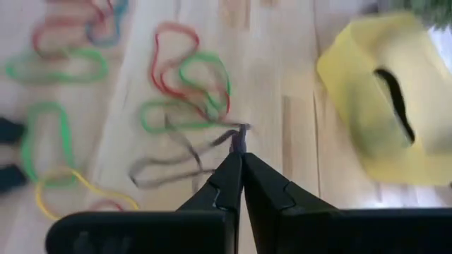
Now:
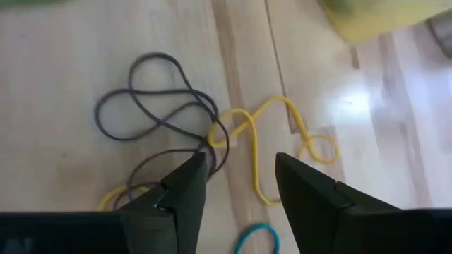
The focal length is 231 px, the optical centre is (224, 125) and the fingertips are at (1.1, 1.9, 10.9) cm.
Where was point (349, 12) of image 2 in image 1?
[373, 158]
